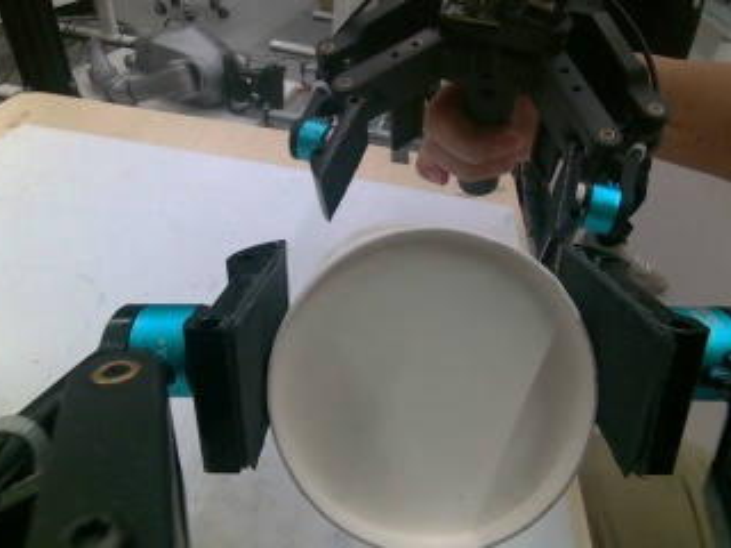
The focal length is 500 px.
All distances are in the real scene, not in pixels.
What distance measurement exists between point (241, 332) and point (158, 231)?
1.168ft

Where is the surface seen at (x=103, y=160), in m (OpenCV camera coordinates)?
(-0.245, -0.106, 0.469)

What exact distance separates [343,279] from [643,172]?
0.414 ft

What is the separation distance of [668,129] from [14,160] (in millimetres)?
518

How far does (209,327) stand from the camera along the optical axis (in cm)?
7.5

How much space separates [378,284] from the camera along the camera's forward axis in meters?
0.087

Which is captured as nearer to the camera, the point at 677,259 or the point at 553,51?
the point at 553,51

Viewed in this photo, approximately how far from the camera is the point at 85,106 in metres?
0.589

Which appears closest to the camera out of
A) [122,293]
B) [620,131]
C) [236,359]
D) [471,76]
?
[236,359]

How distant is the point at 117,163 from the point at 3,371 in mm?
240

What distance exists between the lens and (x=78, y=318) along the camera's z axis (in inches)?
12.73

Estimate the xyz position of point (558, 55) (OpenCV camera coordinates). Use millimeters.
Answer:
(71, -80, 180)

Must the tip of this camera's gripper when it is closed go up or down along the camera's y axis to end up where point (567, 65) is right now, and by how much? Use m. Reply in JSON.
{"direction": "up", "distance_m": 0.083}

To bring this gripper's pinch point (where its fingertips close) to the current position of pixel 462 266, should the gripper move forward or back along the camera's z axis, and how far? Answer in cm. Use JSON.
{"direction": "back", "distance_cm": 2.6}

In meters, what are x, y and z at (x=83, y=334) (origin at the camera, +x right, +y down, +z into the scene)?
(-0.177, 0.038, 0.314)

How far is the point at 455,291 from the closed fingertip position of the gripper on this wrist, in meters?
0.027

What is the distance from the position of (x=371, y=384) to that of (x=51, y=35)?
1.396 m

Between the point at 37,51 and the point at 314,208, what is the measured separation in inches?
42.55

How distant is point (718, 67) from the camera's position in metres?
0.262

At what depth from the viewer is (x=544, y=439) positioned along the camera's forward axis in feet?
0.281

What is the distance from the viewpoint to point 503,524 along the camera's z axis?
8.4 cm

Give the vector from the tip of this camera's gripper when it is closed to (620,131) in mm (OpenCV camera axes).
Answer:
(75, -56, 53)

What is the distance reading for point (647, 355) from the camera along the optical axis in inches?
2.97

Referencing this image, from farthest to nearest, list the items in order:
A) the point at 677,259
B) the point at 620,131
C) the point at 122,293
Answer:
the point at 677,259 > the point at 122,293 > the point at 620,131

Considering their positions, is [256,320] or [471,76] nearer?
[256,320]

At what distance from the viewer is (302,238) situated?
0.415 metres

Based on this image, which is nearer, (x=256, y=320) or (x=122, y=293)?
(x=256, y=320)
